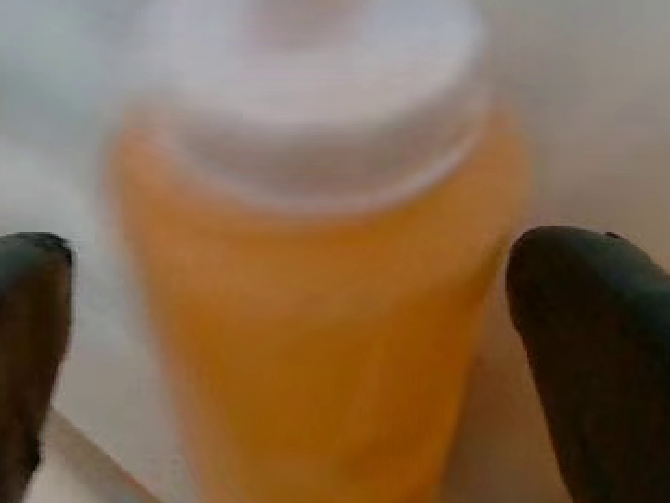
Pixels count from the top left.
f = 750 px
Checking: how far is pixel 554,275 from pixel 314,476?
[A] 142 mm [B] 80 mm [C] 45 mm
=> C
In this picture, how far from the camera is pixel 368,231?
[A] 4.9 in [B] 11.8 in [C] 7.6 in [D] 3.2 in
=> D
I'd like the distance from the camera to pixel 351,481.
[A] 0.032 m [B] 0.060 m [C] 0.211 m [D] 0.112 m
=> D
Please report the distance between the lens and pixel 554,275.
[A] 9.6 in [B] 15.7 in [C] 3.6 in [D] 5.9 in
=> C
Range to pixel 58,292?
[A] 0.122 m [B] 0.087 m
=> B
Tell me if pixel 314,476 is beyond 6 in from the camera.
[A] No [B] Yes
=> A
